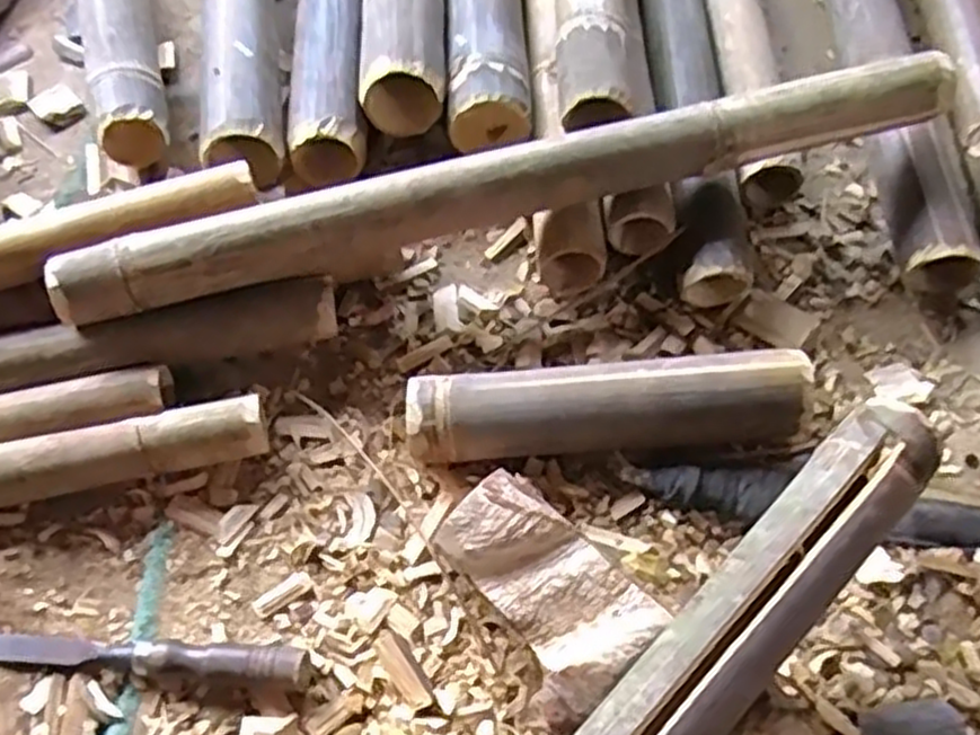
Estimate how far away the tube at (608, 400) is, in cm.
58.3
